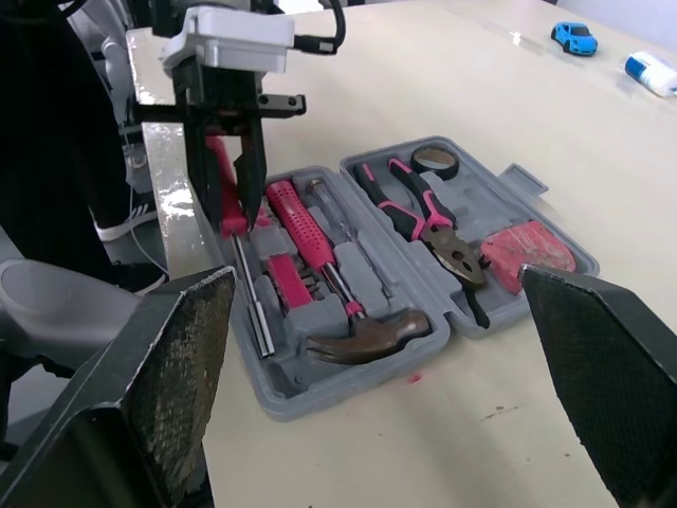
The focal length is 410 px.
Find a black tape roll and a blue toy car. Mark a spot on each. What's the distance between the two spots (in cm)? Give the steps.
Black tape roll: pixel (436, 159), depth: about 38.3 cm
Blue toy car: pixel (577, 41), depth: about 61.8 cm
Difference in the image plane: about 36.0 cm
Depth difference = 61.8 - 38.3 = 23.5 cm
Distance = sqrt(difference in the image plane^2 + depth difference^2) = sqrt(36.0^2 + 23.5^2) = 43.0 cm
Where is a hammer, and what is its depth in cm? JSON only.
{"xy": [374, 339], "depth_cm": 24.4}
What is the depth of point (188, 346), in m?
0.072
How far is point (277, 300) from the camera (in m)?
0.265
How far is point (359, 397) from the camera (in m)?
0.229
